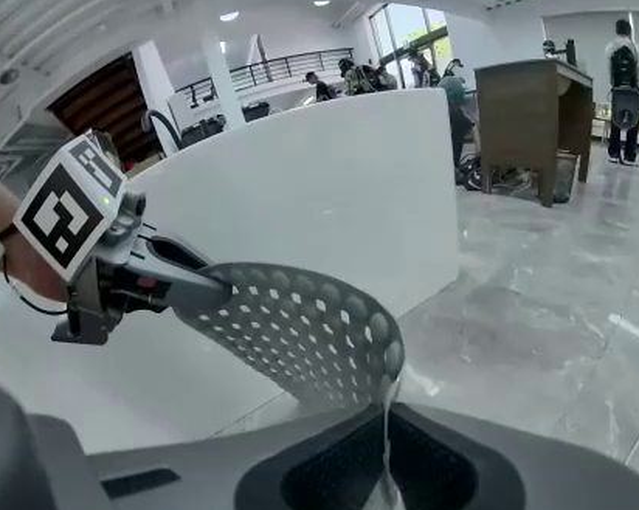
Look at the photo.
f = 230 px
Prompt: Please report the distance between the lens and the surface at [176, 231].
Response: 15.4 inches or so.

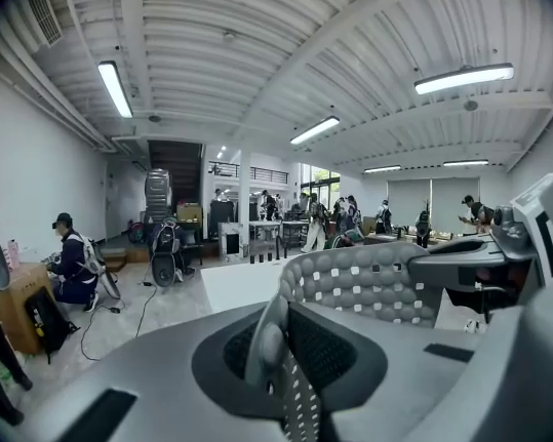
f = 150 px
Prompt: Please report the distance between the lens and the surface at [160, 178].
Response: 117.7 inches or so.

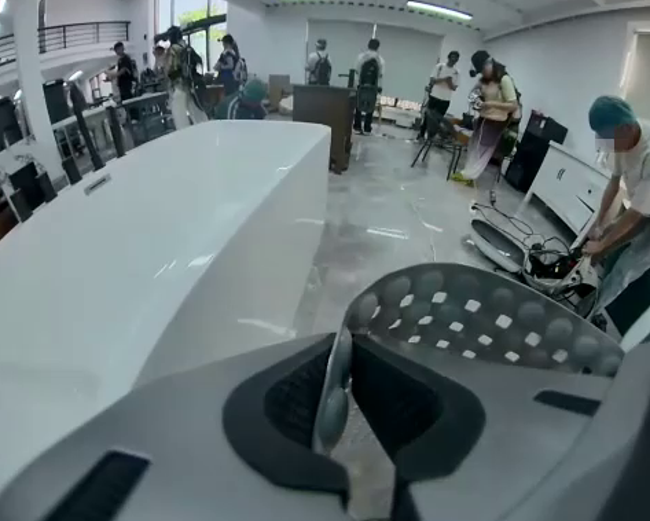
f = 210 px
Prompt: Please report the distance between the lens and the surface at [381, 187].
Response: 65.5 inches or so.

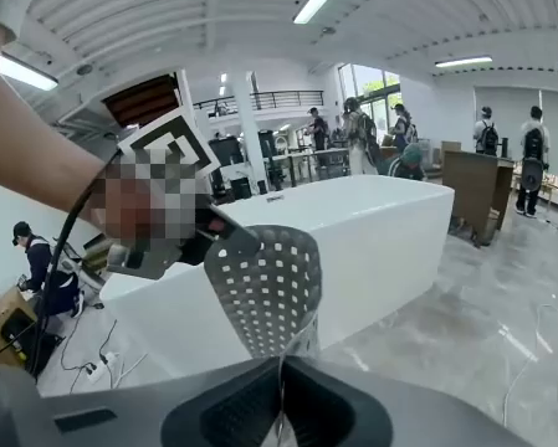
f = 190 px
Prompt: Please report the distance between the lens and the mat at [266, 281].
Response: 9.9 inches or so.

